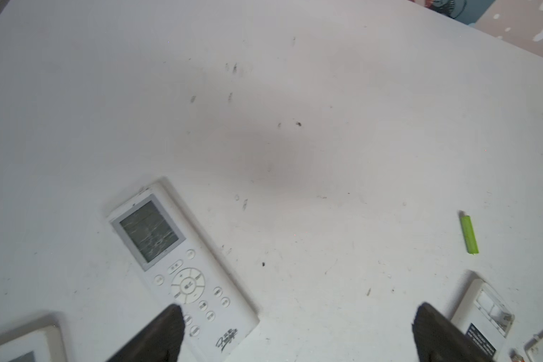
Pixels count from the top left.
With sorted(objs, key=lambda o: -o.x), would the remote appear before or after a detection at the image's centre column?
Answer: After
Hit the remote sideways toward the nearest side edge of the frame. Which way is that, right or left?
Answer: Left
